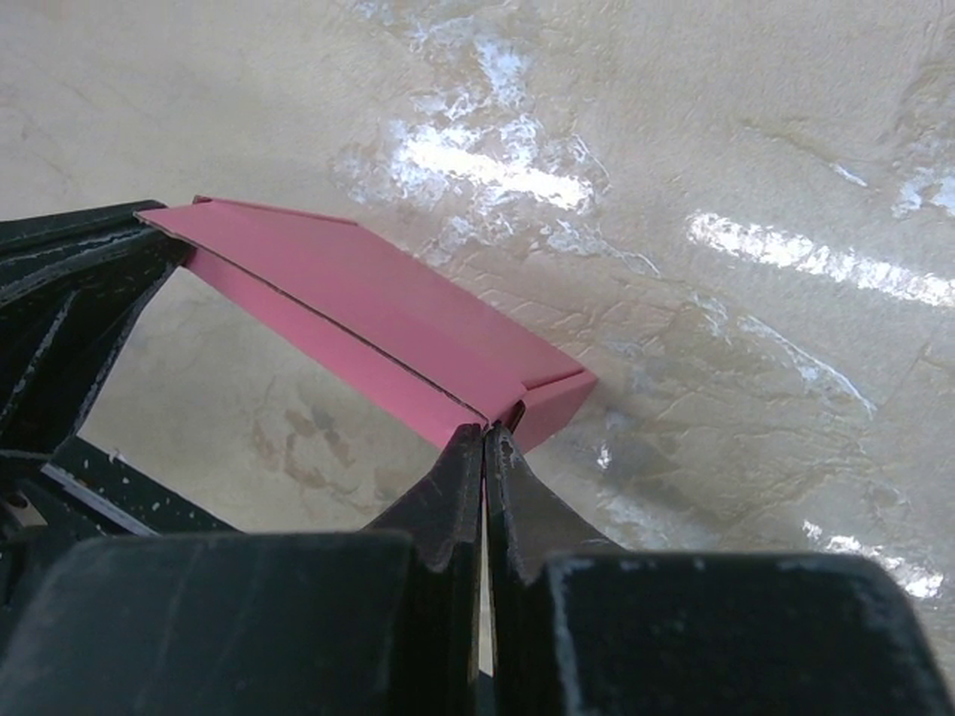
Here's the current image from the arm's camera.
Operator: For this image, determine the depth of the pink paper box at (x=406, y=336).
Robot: about 16.5 centimetres
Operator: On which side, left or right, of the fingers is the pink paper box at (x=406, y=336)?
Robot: left
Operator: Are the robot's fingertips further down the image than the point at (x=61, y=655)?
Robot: no
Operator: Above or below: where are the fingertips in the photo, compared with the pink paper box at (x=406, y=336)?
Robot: below
